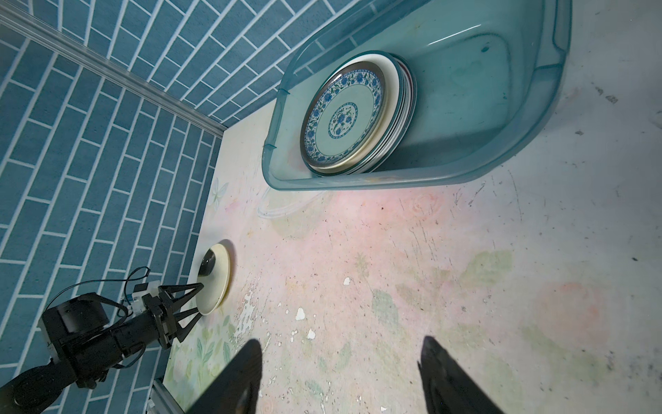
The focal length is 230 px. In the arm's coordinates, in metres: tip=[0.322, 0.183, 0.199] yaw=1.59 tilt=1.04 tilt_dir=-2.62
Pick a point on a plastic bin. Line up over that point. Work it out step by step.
Plastic bin: at (483, 50)
Spot straight below the gripper: (456, 330)
Offset right in the picture ~ 0.086 m
Offset up in the picture ~ 0.292 m
Picture right, in the arm's axes = (cos(yaw), sin(yaw)) = (cos(1.59), sin(1.59)) = (-0.019, 1.000)
Picture up, in the arm's axes = (-sin(yaw), cos(yaw)) = (-1.000, -0.019)
Move = offset right * picture right + offset up * picture up = 0.086 * (-0.019, 1.000) + 0.292 * (-1.000, -0.019) = (-0.294, 0.080) m
Target = tip + move = (0.322, 0.183) + (-0.294, 0.080) = (0.028, 0.263) m
Length of the move = sqrt((-0.294)**2 + 0.080**2) = 0.305 m
Lined up before the move (within 0.02 m)? 0.305 >= 0.02, so no
